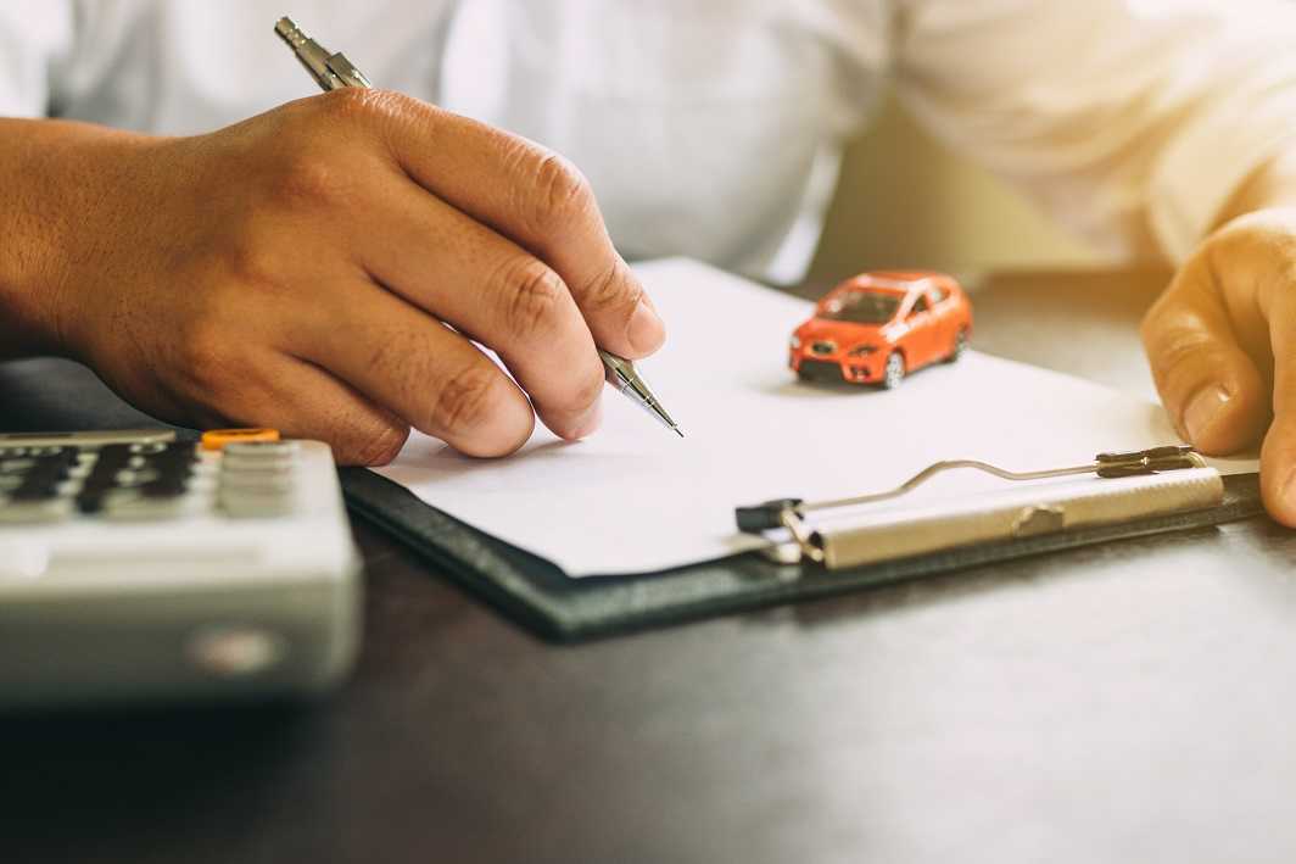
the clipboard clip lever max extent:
11 cm.
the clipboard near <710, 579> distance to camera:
44 cm.
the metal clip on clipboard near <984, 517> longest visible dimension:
12 cm.
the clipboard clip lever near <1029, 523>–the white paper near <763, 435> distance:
11 cm.
